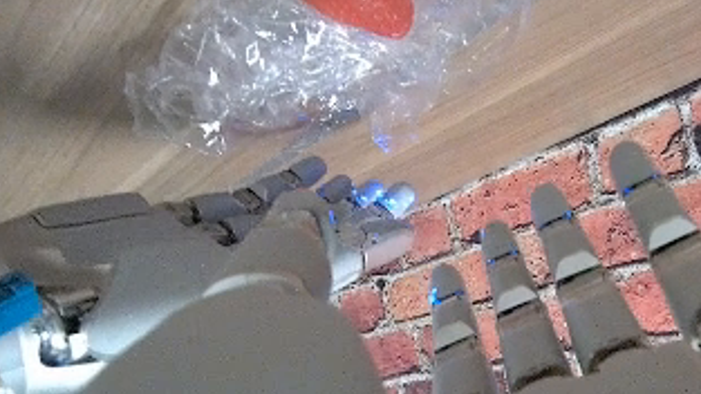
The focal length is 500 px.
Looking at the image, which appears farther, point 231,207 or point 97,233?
point 231,207

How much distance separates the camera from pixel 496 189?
56.9 cm

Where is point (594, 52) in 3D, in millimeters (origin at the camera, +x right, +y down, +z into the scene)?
(172, -95, 336)

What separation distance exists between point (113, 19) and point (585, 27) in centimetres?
24.8

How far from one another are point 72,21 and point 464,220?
0.438m

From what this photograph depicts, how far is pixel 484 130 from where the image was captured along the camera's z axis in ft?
1.459

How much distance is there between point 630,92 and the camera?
0.411m

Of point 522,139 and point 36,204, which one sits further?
point 522,139

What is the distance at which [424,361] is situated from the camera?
2.133 feet

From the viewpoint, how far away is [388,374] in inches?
27.59

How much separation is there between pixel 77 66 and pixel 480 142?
309 millimetres

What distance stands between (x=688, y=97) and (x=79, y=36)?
1.478ft

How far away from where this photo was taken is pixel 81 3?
0.239 meters

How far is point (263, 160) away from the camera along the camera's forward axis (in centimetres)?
42.2

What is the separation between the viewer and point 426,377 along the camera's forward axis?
0.645 metres

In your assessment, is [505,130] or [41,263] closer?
[41,263]

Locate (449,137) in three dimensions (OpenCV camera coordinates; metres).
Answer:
(0.089, -0.048, 0.446)

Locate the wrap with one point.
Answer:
(305,43)
